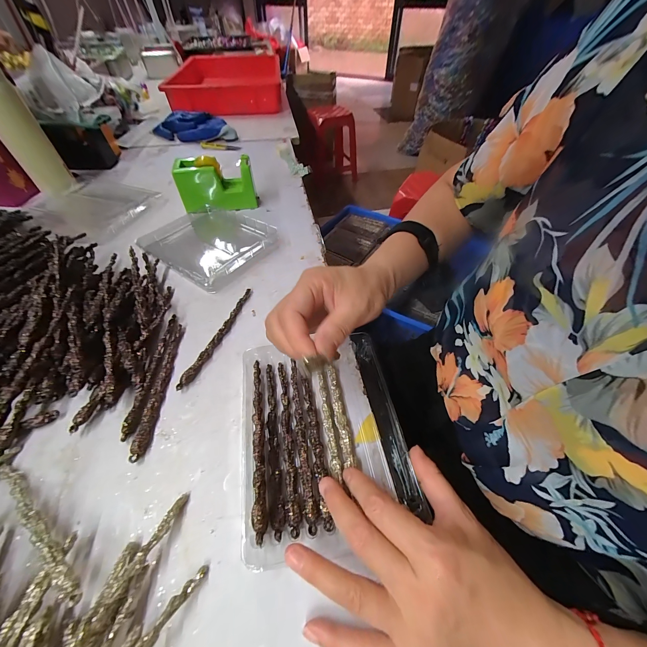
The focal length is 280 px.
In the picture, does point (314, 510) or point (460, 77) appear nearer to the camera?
point (314, 510)

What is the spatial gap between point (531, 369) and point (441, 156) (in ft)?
4.670

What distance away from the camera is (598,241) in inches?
6.23

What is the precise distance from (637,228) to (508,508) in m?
0.240

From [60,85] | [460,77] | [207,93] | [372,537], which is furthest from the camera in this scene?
[460,77]

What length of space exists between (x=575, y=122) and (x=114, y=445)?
0.452m

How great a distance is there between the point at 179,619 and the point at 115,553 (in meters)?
0.069

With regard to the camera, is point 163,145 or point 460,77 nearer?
point 163,145

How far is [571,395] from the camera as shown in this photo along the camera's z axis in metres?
0.164

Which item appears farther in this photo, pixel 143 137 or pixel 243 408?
pixel 143 137

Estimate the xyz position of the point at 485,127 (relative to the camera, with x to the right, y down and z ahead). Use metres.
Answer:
(0.873, -1.053, 1.493)

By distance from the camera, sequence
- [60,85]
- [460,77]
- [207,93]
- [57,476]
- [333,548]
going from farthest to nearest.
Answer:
1. [460,77]
2. [207,93]
3. [60,85]
4. [57,476]
5. [333,548]

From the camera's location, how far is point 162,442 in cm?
26.0

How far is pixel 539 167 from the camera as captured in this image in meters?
0.244

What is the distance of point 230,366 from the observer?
1.028 feet

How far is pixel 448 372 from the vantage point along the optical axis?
292mm

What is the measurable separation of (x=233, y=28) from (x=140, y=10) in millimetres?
429

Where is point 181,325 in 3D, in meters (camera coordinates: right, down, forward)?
(-0.175, 0.003, 0.343)

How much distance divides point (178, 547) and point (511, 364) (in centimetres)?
28.3

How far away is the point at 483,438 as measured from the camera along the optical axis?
0.257 meters

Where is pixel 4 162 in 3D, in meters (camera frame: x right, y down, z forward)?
(-0.566, -0.286, 0.492)

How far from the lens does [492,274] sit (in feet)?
0.708

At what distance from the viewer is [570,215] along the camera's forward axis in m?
0.174
